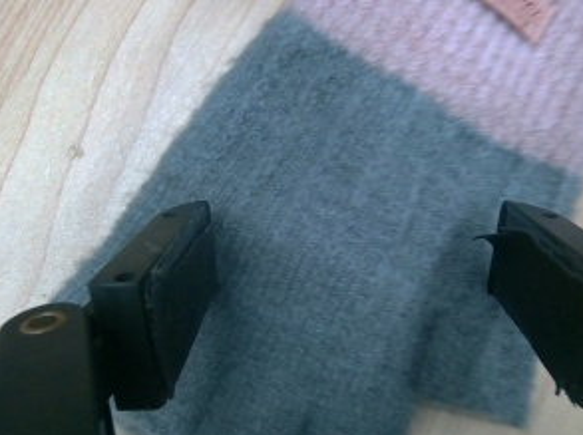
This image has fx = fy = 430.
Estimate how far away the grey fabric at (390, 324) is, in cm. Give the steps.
True size ≈ 12.2 cm
Edges: (146, 185), (526, 402)
Size in pixels = √((526 − 146)² + (402 − 185)²) = 438 px
Distance from the camera = focal length × true size / size in pixels = 430 × 12.2 / 438 = 12.0 cm
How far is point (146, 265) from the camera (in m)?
0.070
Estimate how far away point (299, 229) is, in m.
0.107
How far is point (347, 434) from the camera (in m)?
0.103
